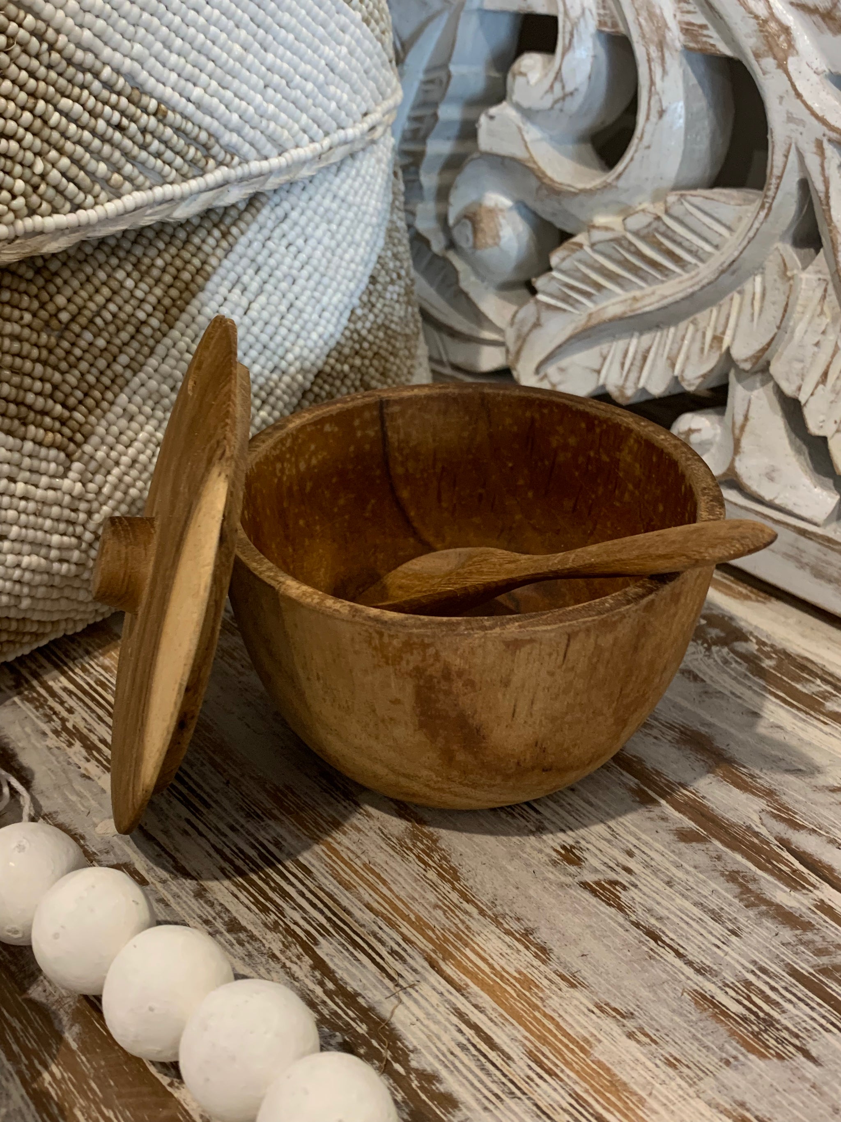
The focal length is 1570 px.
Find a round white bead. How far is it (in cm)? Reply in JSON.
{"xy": [88, 926], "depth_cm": 35.1}
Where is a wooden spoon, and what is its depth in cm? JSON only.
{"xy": [518, 569], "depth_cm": 40.2}
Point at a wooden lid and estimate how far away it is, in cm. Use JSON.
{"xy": [174, 576], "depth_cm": 36.0}
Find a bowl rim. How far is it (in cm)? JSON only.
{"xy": [476, 622], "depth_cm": 35.1}
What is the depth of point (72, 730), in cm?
43.9
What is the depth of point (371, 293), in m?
0.49
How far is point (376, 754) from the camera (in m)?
0.38
